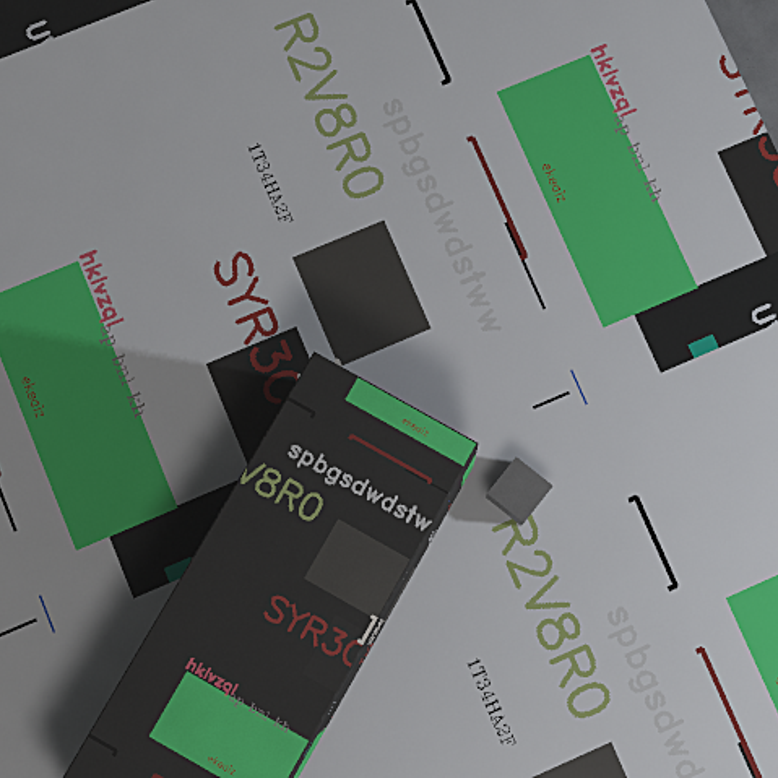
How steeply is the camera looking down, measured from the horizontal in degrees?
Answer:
81 deg
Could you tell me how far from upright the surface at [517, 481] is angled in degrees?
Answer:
90 deg
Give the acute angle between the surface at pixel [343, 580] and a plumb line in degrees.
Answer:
90 deg
